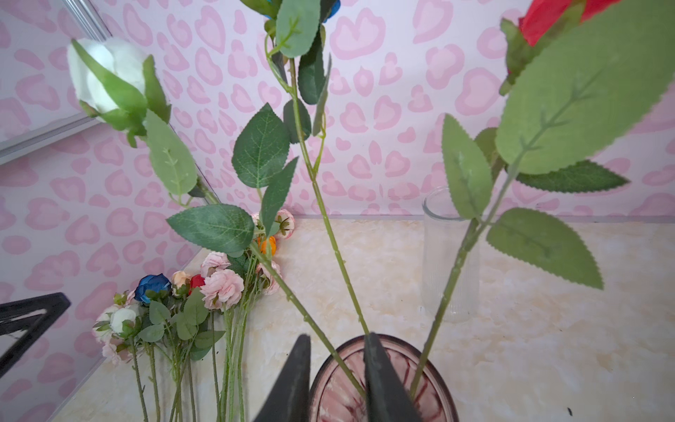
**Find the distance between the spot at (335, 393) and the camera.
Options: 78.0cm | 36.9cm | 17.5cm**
17.5cm

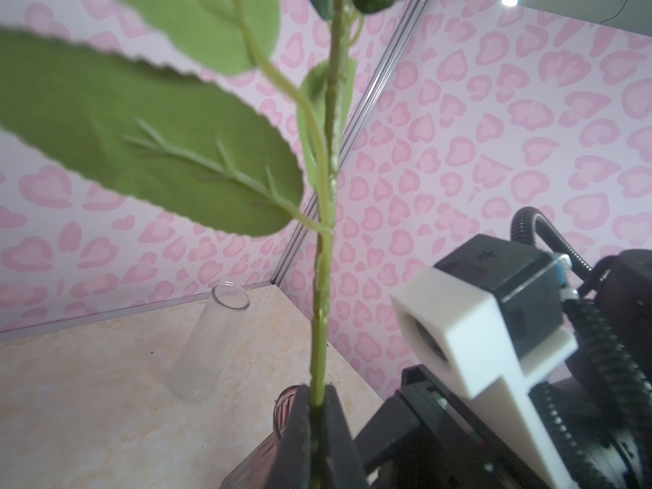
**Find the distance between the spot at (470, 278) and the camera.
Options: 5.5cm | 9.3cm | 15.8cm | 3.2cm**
9.3cm

